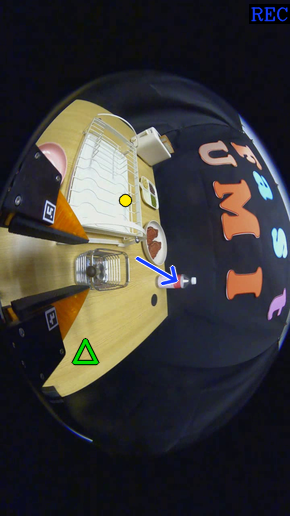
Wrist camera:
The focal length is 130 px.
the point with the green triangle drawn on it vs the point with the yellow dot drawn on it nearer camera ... the point with the green triangle drawn on it
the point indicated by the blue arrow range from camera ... 51.1 centimetres
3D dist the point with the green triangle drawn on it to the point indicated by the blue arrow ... 43.7 centimetres
